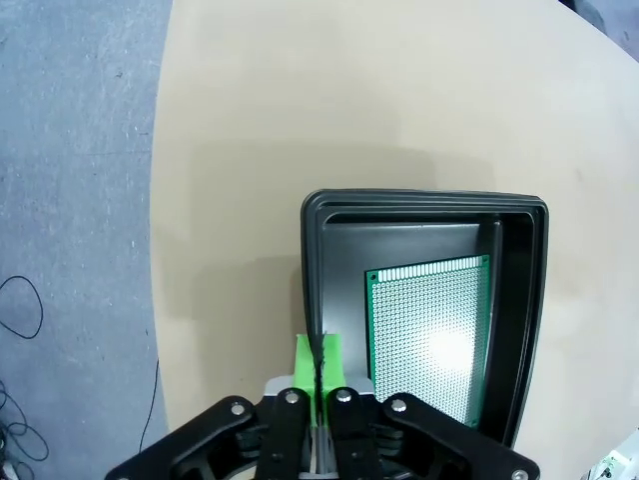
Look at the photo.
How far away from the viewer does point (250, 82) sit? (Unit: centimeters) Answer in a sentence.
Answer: Along the camera's viewing axis, point (250, 82) is 17.5 cm out.
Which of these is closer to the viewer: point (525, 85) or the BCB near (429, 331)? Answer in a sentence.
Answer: The nearer to the camera, of point (525, 85) and the BCB near (429, 331), is the BCB near (429, 331).
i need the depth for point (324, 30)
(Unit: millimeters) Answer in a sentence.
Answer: Looking through the camera, point (324, 30) is about 184 mm away.
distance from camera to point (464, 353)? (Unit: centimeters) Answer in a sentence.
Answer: From where the picture was taken, point (464, 353) is about 17.8 cm away.
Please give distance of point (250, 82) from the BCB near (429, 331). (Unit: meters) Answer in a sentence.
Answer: The direct distance between point (250, 82) and the BCB near (429, 331) works out to 0.158 m.
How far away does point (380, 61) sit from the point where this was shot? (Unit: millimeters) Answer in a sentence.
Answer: In camera coordinates, point (380, 61) has a depth of 195 mm.
